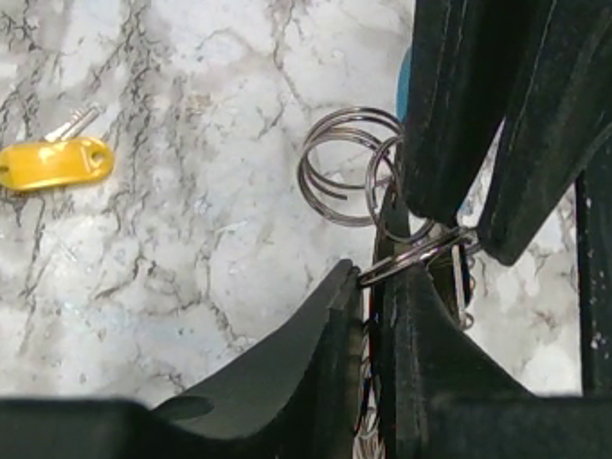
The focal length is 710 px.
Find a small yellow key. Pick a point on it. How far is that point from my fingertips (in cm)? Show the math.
Where the fingertips would meet: at (377, 277), depth ≈ 14.9 cm
Small yellow key: at (31, 166), depth ≈ 30.2 cm
Forward = object depth - fingertip depth = 30.2 - 14.9 = 15.3 cm
Right of the fingertips ≈ -15.7 cm
Down from the fingertips ≈ -2.8 cm
Distance = sqrt(forward^2 + right^2 + down^2) = sqrt(15.3^2 + (-15.7)^2 + (-2.8)^2) = 22.1 cm
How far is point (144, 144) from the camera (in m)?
0.336
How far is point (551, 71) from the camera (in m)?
0.102
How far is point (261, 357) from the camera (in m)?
0.093
